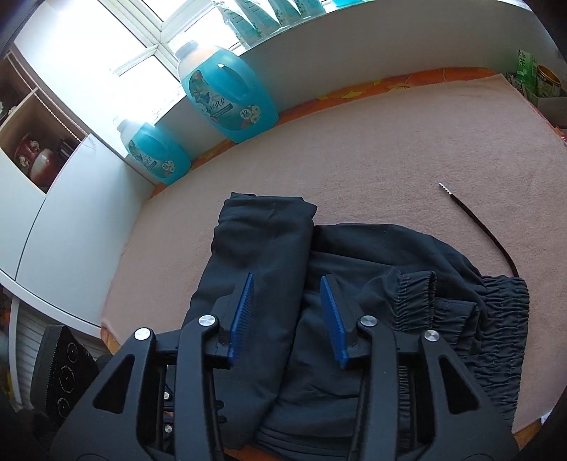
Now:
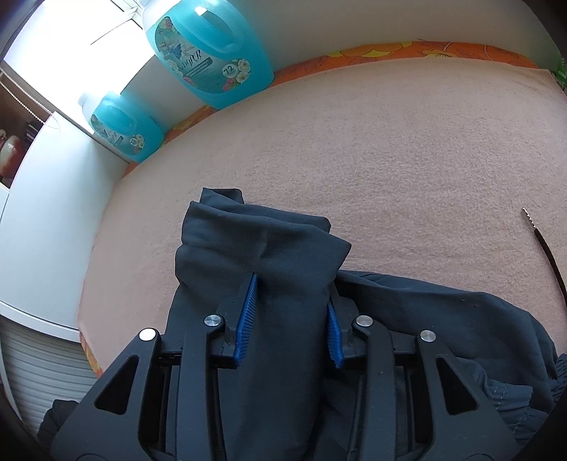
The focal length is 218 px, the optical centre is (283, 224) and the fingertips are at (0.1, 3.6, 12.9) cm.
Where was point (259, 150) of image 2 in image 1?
[268, 171]
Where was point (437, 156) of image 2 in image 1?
[377, 162]
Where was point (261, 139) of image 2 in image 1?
[269, 163]
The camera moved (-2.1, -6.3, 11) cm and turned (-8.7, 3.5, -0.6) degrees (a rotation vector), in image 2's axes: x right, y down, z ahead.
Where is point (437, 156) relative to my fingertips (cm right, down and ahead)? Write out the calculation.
In image 1: (377, 162)
Lens distortion: too large to triangulate
Depth by eye ≈ 14.5 cm
Right of the camera ≈ 13.2 cm
Down from the camera ≈ -5.8 cm
From the fingertips = (right, down, depth) - fingertips = (13.2, -5.8, 14.5) - (0.1, 3.6, 12.9) = (13.1, -9.4, 1.6) cm
If I closed now, would that point be between the fingertips? no
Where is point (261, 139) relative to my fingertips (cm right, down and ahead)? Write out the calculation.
In image 1: (269, 163)
Lens distortion: too large to triangulate
Depth by eye ≈ 25.7 cm
Right of the camera ≈ -2.7 cm
Down from the camera ≈ -10.7 cm
From the fingertips = (right, down, depth) - fingertips = (-2.7, -10.7, 25.7) - (0.1, 3.6, 12.9) = (-2.8, -14.3, 12.8) cm
If I closed now, would that point be between the fingertips? no
